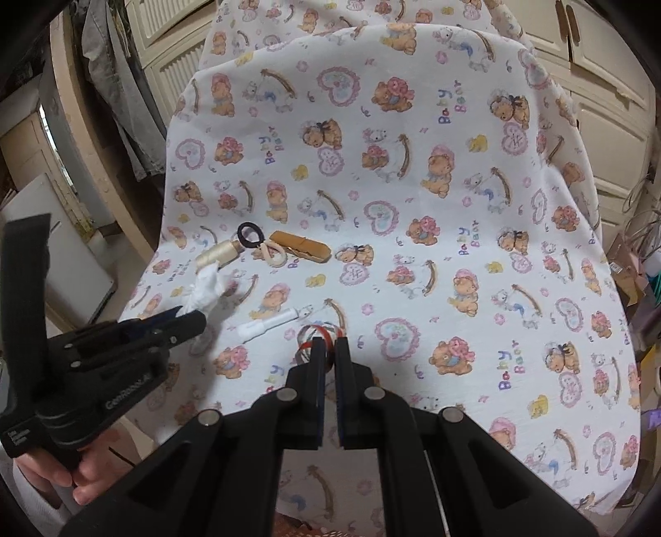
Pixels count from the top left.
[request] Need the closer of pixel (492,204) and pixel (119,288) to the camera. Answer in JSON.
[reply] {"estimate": "pixel (492,204)"}
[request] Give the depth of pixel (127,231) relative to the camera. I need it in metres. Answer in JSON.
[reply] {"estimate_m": 0.446}
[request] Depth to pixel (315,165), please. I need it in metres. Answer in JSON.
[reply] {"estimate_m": 0.219}
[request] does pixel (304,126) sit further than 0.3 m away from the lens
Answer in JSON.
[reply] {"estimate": false}
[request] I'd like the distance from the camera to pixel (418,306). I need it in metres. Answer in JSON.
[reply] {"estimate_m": 0.188}
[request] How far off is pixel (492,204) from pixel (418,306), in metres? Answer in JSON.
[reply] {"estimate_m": 0.121}
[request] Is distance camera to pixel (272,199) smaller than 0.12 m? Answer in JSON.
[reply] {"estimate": false}
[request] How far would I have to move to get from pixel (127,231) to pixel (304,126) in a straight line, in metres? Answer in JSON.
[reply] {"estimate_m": 0.518}
